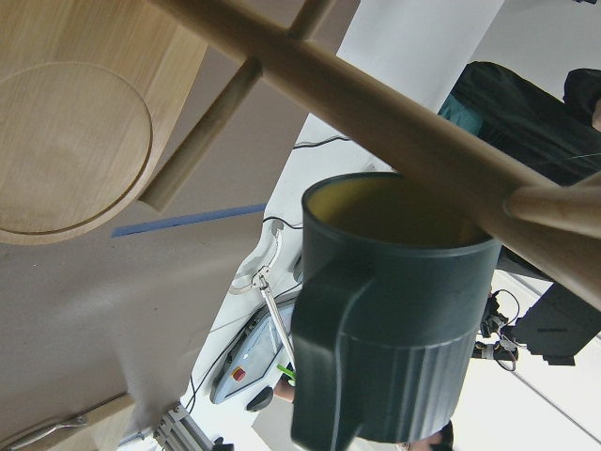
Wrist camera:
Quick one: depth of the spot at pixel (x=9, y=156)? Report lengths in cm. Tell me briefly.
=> Close to 24.6 centimetres.
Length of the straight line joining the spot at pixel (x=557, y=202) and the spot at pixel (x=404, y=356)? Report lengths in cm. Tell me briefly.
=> Somewhere around 6.9 centimetres.
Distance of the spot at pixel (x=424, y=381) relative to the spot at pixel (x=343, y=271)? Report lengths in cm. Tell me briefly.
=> I get 5.0 centimetres.
